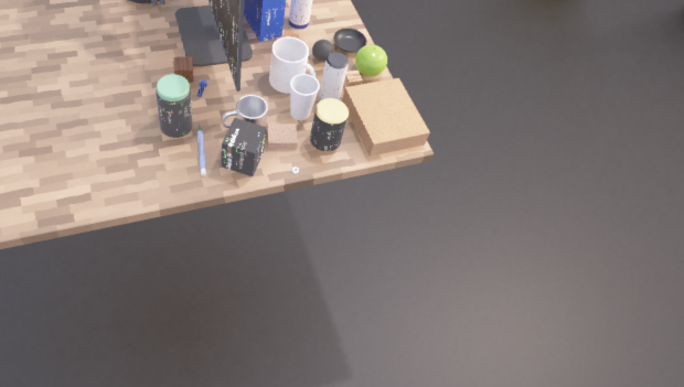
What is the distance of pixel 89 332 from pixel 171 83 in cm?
109.0

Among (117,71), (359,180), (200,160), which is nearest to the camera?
(200,160)

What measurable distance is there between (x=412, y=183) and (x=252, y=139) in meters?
1.340

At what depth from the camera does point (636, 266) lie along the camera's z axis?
8.150 feet

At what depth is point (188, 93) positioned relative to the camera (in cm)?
126.4

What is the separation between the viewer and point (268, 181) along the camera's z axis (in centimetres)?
132.9

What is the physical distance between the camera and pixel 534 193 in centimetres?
260.5

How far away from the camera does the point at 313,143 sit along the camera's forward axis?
1391 mm

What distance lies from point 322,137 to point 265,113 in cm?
14.0

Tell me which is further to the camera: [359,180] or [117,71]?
[359,180]

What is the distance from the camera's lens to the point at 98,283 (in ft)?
6.730

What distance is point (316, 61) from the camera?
156.2 cm

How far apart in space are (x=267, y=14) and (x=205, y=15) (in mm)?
192

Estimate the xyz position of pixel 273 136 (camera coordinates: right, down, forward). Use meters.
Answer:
(-0.158, -0.131, 1.370)

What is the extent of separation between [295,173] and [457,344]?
3.660 feet

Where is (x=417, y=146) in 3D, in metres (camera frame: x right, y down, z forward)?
(0.179, -0.114, 1.454)

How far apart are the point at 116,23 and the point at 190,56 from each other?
0.258 m

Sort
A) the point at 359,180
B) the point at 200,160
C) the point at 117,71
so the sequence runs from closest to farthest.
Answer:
the point at 200,160, the point at 117,71, the point at 359,180

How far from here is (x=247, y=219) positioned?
90.32 inches

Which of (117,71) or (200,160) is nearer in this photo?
(200,160)

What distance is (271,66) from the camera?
4.736 ft

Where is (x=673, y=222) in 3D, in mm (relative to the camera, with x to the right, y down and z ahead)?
(1384, 117, 2644)
